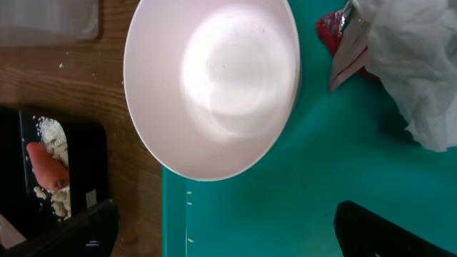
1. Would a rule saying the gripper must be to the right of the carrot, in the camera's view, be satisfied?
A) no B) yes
B
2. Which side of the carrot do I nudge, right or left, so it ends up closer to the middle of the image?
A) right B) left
B
